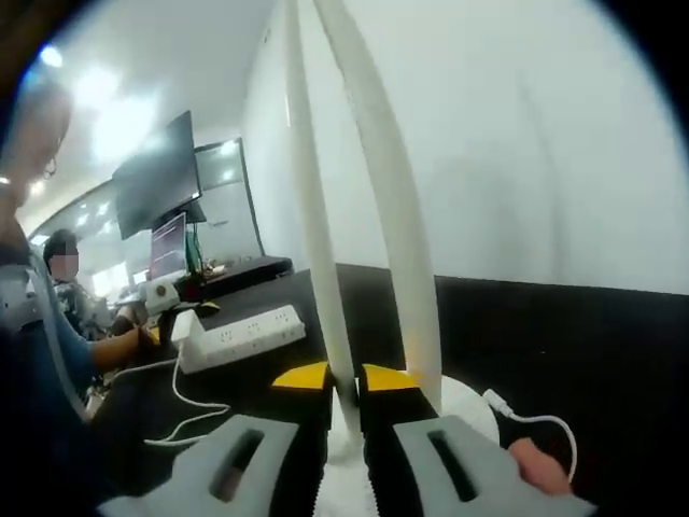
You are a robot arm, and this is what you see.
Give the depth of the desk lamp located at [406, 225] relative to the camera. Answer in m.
0.084 m

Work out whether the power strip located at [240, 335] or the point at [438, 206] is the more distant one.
the point at [438, 206]

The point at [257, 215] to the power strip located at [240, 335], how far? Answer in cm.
236.7 cm

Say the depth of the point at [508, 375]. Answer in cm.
13.3 cm

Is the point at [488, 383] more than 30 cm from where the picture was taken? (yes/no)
no

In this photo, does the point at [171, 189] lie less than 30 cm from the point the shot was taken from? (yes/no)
no

